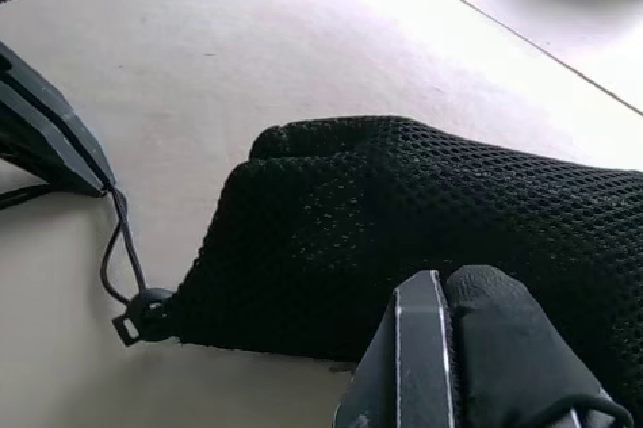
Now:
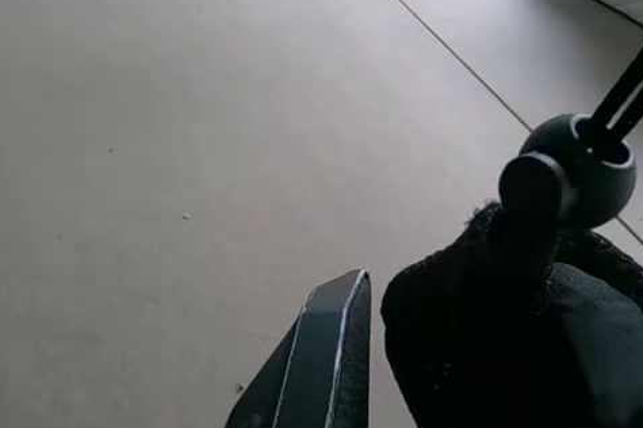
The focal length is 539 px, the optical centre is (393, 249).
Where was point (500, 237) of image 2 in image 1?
on the gripper
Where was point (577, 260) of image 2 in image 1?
on the gripper
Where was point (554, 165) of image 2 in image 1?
on the gripper
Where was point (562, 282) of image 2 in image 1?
on the gripper
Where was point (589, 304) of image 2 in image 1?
on the gripper
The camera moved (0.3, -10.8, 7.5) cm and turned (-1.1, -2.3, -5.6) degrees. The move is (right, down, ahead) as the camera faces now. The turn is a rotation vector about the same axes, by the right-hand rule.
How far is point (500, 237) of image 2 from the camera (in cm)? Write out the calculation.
In image 1: it moves with the camera, so can't triangulate
Depth ≈ 7.6 cm
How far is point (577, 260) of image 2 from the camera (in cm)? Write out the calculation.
In image 1: it moves with the camera, so can't triangulate
Depth ≈ 9.3 cm
